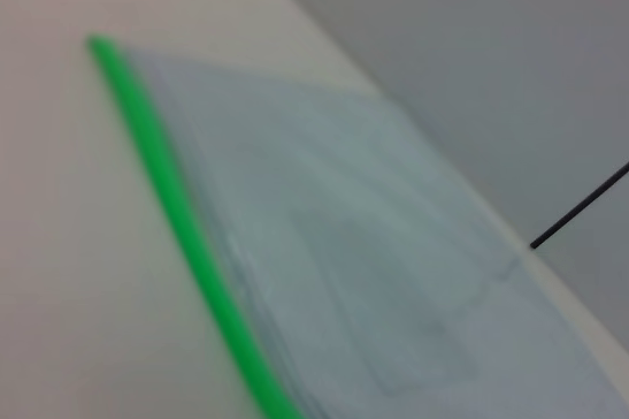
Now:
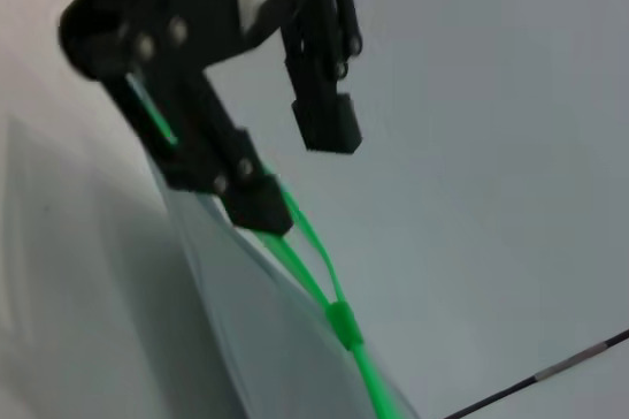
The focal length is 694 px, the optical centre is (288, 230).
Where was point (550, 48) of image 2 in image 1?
out of view
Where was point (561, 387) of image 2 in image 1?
out of view
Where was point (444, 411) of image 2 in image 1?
[591, 185]
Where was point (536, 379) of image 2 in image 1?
out of view
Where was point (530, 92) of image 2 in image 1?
out of view
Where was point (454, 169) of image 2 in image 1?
out of view
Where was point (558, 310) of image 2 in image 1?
out of view
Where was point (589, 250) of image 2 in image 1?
out of view
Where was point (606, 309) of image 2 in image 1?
out of view
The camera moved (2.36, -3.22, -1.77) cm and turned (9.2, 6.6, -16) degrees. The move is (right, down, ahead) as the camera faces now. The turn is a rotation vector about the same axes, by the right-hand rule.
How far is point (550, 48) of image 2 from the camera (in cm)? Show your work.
Match in image 1: out of view, so can't triangulate
Depth by eye ≈ 44.7 cm
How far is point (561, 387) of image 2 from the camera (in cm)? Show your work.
Match in image 1: out of view, so can't triangulate
Depth by eye ≈ 42.5 cm
